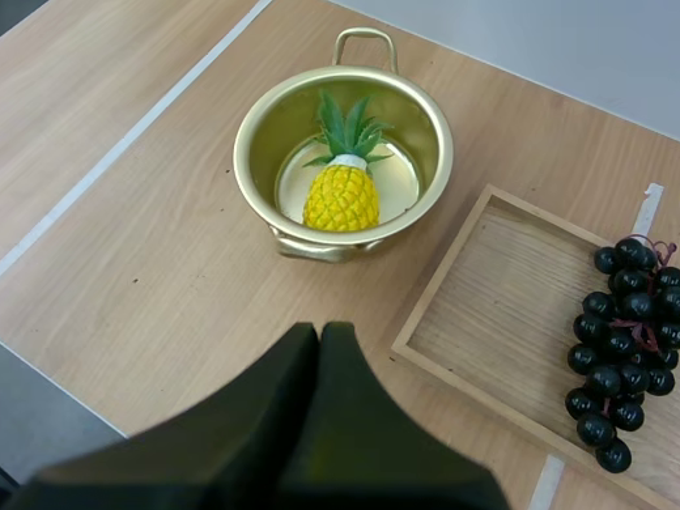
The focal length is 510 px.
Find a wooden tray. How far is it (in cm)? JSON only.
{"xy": [489, 324], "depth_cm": 38.1}
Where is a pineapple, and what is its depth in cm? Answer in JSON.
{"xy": [341, 202], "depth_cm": 37.7}
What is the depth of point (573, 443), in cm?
34.0
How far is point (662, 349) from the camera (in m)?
0.34
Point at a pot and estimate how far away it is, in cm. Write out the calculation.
Position in the image: (280, 126)
Endpoints: (257, 211), (427, 94)
Apparent size = sqrt((427 - 257)**2 + (211 - 94)**2) = 206 px
Physical size ~ 16.5 cm
Distance from the camera = focal length * physical size / apparent size = 510 * 16.5 / 206 = 40.8 cm
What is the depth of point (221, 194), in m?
0.45
